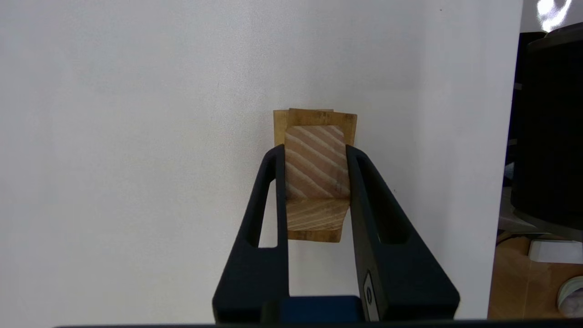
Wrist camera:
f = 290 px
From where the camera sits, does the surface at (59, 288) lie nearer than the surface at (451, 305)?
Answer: No.
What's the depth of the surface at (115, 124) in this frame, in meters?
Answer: Roughly 0.163 m.
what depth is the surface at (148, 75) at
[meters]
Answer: It's about 0.158 m away.
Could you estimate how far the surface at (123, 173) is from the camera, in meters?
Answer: I'd estimate 0.169 m.
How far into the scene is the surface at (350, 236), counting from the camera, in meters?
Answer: I'd estimate 0.179 m.
